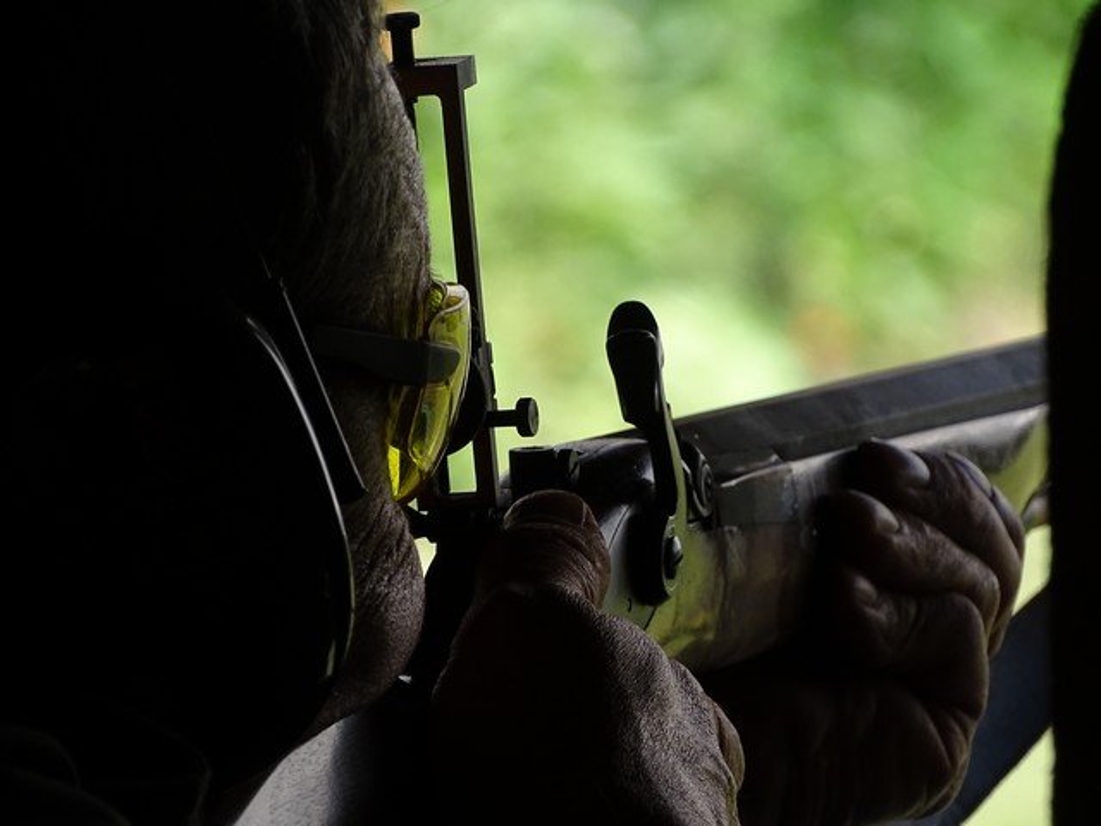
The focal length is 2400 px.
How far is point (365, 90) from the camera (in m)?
0.501
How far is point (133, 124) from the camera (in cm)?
46.7
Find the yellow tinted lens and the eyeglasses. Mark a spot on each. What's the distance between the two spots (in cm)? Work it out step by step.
Yellow tinted lens: at (430, 400), depth ≈ 54.4 cm
Eyeglasses: at (413, 381), depth ≈ 52.9 cm
Gap across the image ≈ 0.5 cm
Depth gap = 54.4 − 52.9 = 1.5 cm
Straight-line distance = √(gap across the image² + depth gap²) = √(0.5² + 1.5²) = 1.6 cm
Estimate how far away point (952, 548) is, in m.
0.776
